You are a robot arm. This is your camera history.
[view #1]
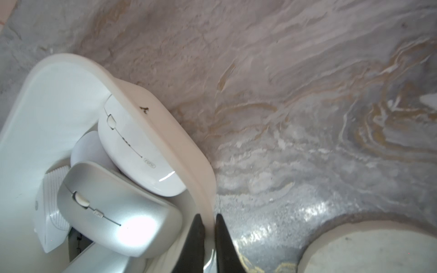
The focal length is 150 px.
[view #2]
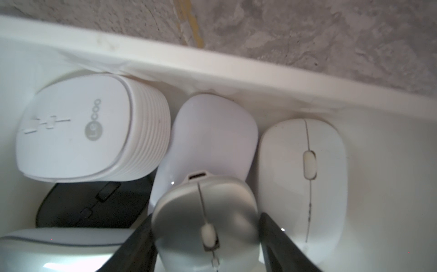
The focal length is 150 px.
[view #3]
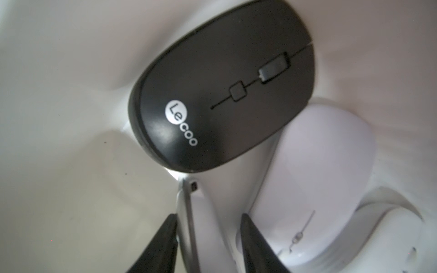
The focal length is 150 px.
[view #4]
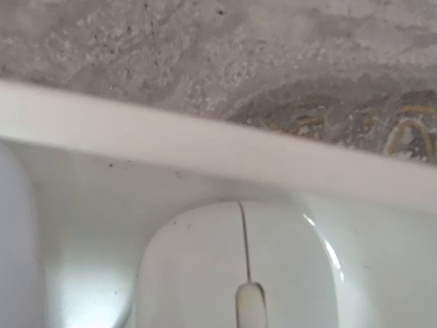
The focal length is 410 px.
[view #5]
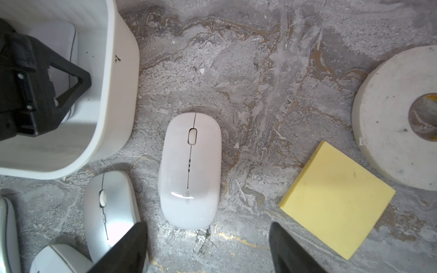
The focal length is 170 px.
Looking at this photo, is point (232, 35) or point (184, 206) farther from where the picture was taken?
Point (232, 35)

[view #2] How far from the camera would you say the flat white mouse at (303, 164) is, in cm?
Approximately 9.1 centimetres

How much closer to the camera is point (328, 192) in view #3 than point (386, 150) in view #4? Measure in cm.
4.9 centimetres

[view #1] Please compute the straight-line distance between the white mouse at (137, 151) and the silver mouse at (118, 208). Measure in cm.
Approximately 4.4 centimetres

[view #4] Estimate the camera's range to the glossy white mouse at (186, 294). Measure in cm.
Approximately 9.6 centimetres

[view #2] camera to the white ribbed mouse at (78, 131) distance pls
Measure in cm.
Approximately 7.6 centimetres

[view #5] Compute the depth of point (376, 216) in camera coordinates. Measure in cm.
Approximately 16.6 centimetres

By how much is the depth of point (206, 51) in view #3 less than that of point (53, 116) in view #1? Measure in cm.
6.7 centimetres

